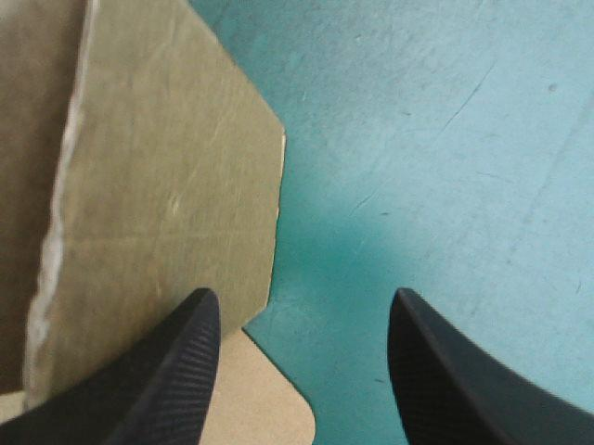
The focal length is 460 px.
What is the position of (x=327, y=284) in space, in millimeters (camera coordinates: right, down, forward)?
(17, 45, 248)

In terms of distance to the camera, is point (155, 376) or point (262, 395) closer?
point (155, 376)

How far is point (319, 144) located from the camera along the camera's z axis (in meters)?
0.25

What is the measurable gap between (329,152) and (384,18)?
78mm

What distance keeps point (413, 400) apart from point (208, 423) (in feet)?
0.61

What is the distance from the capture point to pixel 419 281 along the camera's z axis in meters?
0.24

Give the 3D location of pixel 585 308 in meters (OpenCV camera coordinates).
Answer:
(0.145, 0.054, 0.233)

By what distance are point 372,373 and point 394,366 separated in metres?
0.14

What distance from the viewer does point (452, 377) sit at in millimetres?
79

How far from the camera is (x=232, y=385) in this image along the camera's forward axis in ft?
0.82

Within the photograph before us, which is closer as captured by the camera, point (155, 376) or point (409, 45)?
point (155, 376)

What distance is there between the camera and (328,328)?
0.25 m

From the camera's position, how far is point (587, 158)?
23.4 cm

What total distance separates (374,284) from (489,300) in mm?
59

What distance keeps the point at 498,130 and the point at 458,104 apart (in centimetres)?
2.5

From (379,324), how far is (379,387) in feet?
0.11

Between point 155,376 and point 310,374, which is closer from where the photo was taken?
point 155,376

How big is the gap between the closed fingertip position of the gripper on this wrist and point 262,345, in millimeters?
138

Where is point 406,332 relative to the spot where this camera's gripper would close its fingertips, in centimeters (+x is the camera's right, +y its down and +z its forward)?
(2.3, -0.3, -1.9)

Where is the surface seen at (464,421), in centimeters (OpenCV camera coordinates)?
(2.6, 3.4, 7.2)

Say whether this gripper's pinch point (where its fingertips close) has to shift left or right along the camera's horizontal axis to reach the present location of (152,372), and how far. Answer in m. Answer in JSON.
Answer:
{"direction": "left", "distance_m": 0.026}

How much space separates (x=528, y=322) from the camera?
0.24m

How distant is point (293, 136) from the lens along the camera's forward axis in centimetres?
25.2

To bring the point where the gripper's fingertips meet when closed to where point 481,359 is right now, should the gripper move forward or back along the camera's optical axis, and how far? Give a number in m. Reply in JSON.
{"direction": "back", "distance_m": 0.037}

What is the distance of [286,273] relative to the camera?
0.25m
